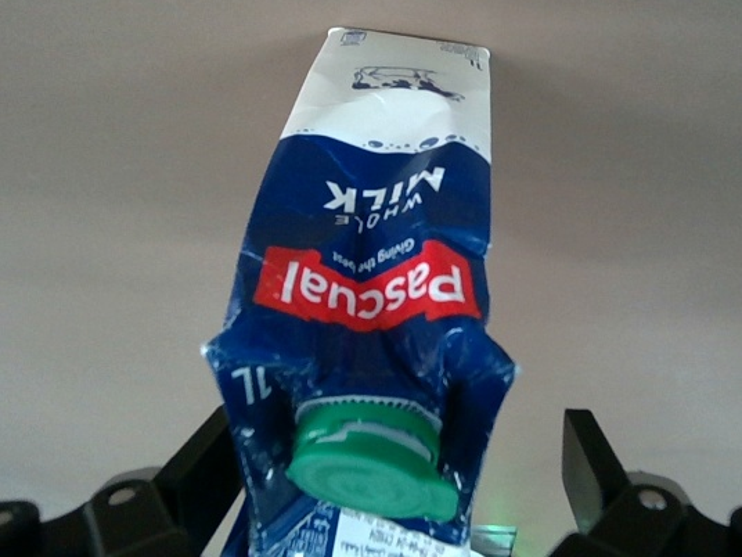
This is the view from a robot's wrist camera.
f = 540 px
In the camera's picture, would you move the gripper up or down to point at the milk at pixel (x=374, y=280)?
up
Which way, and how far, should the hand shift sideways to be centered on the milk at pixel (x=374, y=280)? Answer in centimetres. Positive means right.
-0.6
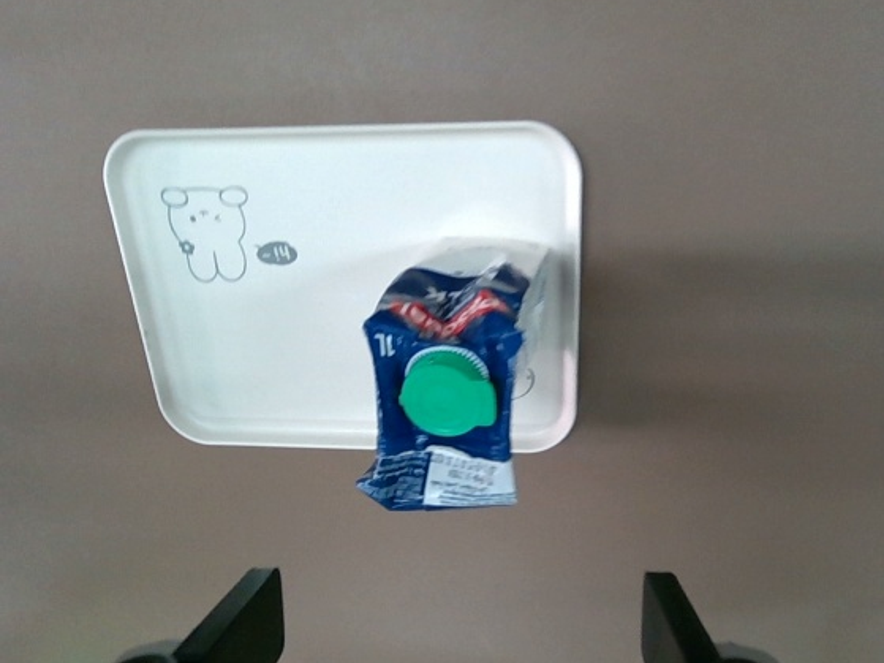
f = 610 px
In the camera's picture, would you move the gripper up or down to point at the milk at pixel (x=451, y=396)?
up
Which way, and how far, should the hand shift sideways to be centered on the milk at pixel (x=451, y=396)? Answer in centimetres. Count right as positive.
-1.3
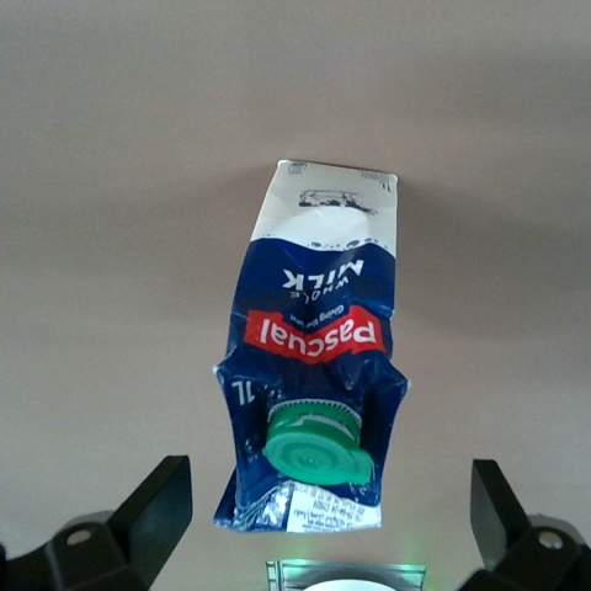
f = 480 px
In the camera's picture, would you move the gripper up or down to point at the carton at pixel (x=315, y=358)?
up
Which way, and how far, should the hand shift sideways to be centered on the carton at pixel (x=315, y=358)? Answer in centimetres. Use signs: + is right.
-0.7
